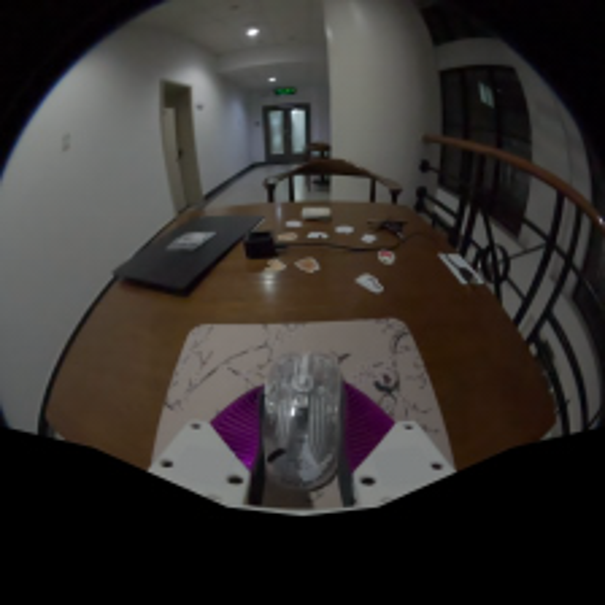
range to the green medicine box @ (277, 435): Can't see any green medicine box
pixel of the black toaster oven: Not found
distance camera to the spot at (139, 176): 1.738 m
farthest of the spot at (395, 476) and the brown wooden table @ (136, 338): The brown wooden table @ (136, 338)
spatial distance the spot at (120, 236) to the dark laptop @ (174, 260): 2.042 m
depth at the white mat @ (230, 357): 0.240 m
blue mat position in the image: Can't see any blue mat
